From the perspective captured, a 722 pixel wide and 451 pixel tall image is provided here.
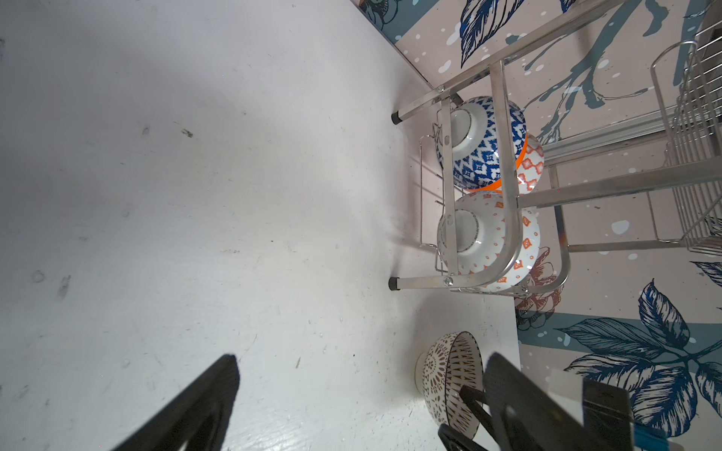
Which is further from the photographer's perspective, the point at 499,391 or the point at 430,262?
the point at 430,262

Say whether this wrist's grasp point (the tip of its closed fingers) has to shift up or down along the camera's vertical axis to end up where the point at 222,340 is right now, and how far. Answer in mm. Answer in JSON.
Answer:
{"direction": "down", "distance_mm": 30}

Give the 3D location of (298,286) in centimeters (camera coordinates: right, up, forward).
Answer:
(-5.6, -5.6, 23.1)

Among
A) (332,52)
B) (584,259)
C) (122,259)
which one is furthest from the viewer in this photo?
(584,259)

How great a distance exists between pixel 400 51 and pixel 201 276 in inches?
18.68

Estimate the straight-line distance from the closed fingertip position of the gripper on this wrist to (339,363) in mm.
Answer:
179

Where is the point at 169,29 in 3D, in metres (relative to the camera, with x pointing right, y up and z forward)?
(-0.139, 0.130, 0.184)

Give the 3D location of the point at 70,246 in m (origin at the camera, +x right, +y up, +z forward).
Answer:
(-0.156, -0.014, 0.137)

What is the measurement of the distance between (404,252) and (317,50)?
258mm

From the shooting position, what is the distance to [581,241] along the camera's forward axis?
0.67m

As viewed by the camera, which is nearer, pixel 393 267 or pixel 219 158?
pixel 219 158

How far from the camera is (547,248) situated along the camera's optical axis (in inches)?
28.26

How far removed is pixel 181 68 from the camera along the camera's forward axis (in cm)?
18.7

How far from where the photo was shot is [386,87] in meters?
0.38

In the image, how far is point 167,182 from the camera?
171 millimetres

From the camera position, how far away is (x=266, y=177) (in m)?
0.22

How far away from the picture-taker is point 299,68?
266mm

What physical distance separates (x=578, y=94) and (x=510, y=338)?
552mm

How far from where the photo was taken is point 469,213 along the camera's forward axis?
0.28 m

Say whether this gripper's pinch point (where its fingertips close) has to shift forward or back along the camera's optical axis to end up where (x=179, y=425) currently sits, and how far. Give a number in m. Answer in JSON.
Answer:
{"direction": "back", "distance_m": 0.028}

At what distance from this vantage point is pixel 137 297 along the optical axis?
0.15 metres

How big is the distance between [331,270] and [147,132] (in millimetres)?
178

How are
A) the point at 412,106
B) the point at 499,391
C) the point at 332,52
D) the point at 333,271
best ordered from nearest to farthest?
the point at 499,391 → the point at 333,271 → the point at 332,52 → the point at 412,106

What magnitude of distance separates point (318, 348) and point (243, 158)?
17.3 cm

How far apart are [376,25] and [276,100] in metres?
0.29

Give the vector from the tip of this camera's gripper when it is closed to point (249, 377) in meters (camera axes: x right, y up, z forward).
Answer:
(-0.083, -0.060, 0.097)

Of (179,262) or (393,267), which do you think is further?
(393,267)
